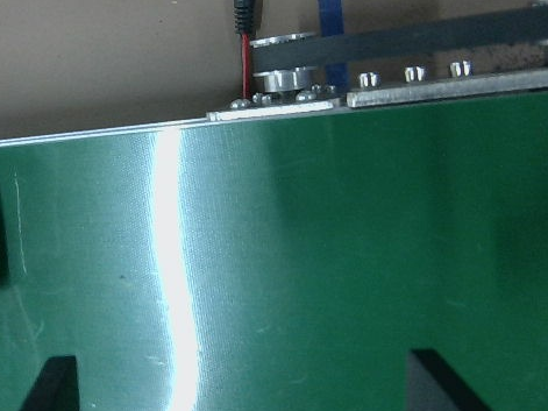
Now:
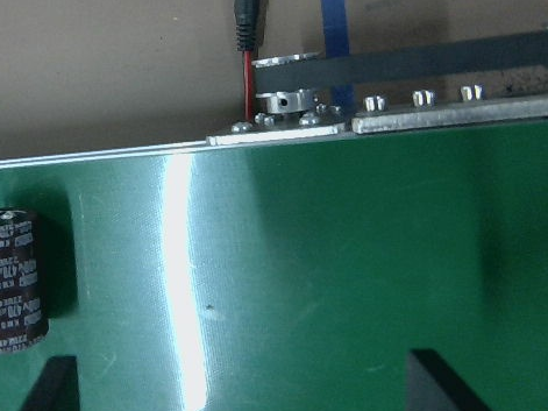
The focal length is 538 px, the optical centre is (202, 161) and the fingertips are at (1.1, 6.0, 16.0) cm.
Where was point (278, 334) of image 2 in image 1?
[275, 316]
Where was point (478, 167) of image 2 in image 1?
[466, 139]
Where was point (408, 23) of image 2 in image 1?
[401, 6]
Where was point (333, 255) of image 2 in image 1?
[333, 231]
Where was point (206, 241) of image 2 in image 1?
[204, 215]
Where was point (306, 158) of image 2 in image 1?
[302, 132]
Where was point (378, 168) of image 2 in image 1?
[371, 141]
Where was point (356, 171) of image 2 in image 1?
[350, 145]
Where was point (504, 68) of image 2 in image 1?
[493, 44]
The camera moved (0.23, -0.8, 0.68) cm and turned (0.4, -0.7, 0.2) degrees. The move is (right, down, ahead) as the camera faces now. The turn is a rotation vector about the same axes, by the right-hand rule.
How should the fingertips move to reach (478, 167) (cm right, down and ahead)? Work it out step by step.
Same point in image 1: (466, 139)
Lens distortion: small
Corrected for the turn = (466, 139) rotated by (-0.4, 0.7, -0.2) degrees = (474, 142)
Parallax in y = 142 − 167 = -25 px
Pixels from centre = 142 − 161 = -19 px
Depth = (focal length × move down − pixels from centre × move ahead) / parallax = (538 × (-0.8) − (-19) × 0.68) / (-25) = (-430.4 − (-12.92)) / (-25) = -417.48 / (-25) = 16.7 cm
Right of the camera = (x − centre x) × depth / focal length = (478 − 202) × 16.7 / 538 = 8.6 cm
Down from the camera = (y − centre y) × depth / focal length = (167 − 161) × 16.7 / 538 = 0.2 cm
Offset = (right, down, depth) − fingertips = (8.6, 0.2, 16.7) − (1.1, 6.0, 16.0) = (7.5, -5.8, 0.7) cm
Between the fingers? no
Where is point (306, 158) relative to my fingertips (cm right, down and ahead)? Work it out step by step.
Same point in image 1: (302, 132)
Lens distortion: small
Corrected for the turn = (302, 132) rotated by (-0.4, 0.7, -0.2) degrees = (309, 135)
Parallax in y = 135 − 158 = -23 px
Pixels from centre = 135 − 161 = -26 px
Depth = (focal length × move down − pixels from centre × move ahead) / parallax = (538 × (-0.8) − (-26) × 0.68) / (-23) = (-430.4 − (-17.68)) / (-23) = -412.72 / (-23) = 17.9 cm
Right of the camera = (x − centre x) × depth / focal length = (306 − 202) × 17.9 / 538 = 3.5 cm
Down from the camera = (y − centre y) × depth / focal length = (158 − 161) × 17.9 / 538 = -0.1 cm
Offset = (right, down, depth) − fingertips = (3.5, -0.1, 17.9) − (1.1, 6.0, 16.0) = (2.4, -6.1, 1.9) cm
Between the fingers? no
